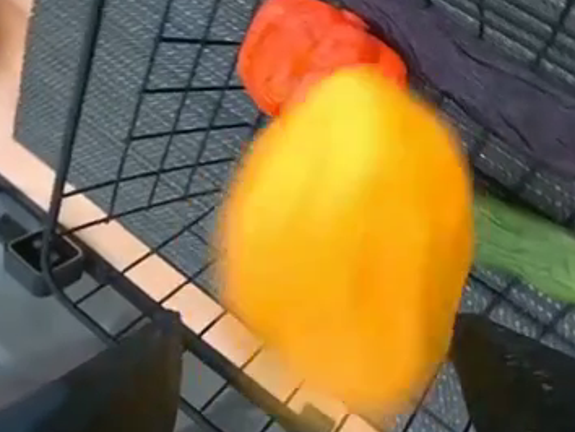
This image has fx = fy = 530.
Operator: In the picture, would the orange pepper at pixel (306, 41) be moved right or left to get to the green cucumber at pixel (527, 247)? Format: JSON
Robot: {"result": "right"}
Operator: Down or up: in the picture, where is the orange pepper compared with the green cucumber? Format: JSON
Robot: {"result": "up"}
